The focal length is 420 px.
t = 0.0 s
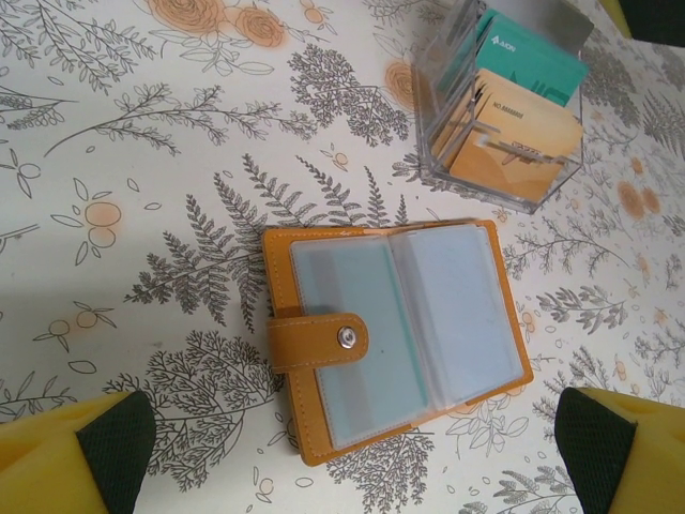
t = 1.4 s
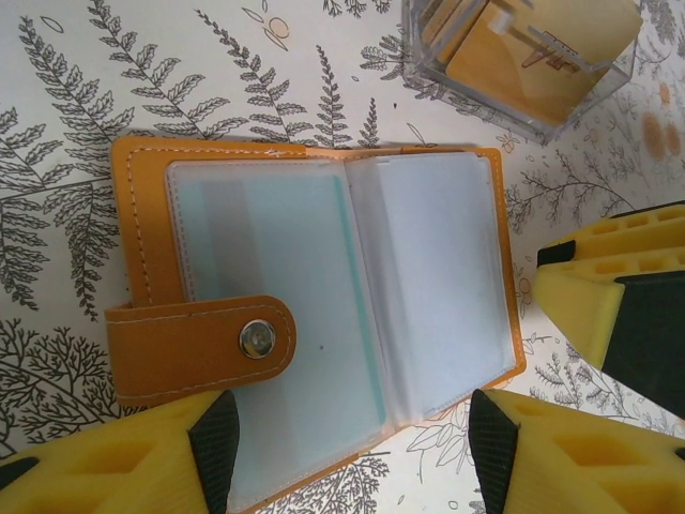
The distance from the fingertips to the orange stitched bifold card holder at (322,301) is 44 mm.
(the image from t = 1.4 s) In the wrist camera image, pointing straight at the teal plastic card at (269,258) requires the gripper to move up.
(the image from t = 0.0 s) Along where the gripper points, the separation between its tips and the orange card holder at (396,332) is 103 mm.
